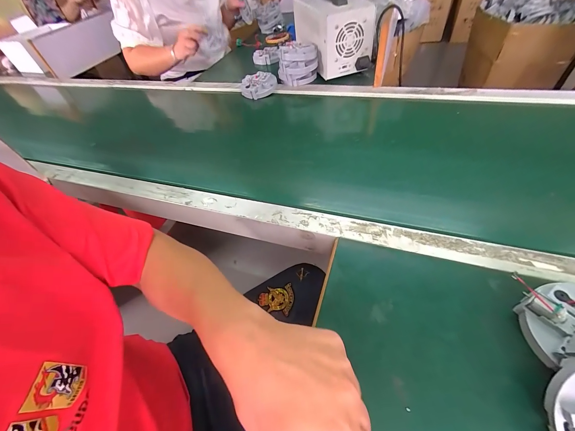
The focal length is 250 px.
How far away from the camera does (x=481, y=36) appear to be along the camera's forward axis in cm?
138.0

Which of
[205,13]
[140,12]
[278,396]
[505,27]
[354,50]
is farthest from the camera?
[505,27]

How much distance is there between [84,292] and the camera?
0.241m

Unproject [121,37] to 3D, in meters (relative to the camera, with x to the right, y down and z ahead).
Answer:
(-0.647, -0.695, 0.986)

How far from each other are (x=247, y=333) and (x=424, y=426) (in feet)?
0.628

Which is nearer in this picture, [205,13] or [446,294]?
[446,294]

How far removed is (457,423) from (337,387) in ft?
0.482

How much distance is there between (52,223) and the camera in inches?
8.61

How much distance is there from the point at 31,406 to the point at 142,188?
38.2cm

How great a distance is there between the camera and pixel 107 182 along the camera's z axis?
1.745ft

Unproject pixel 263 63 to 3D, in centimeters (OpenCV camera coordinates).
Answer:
(-8.3, -53.7, 89.1)

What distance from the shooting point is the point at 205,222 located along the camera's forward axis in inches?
18.84

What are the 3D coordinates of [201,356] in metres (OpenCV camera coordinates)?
(-0.154, 0.252, 0.453)

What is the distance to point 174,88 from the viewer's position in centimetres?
84.1

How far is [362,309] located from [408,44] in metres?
1.493

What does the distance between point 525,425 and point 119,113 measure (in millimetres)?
1540

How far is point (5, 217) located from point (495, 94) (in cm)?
82.5

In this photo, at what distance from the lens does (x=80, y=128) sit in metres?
1.395

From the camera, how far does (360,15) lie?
59.9 centimetres

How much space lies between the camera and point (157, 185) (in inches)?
19.98

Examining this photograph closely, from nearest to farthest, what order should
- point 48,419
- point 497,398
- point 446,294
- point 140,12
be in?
point 48,419
point 497,398
point 446,294
point 140,12

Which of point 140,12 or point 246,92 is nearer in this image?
point 246,92

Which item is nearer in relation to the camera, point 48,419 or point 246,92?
point 48,419
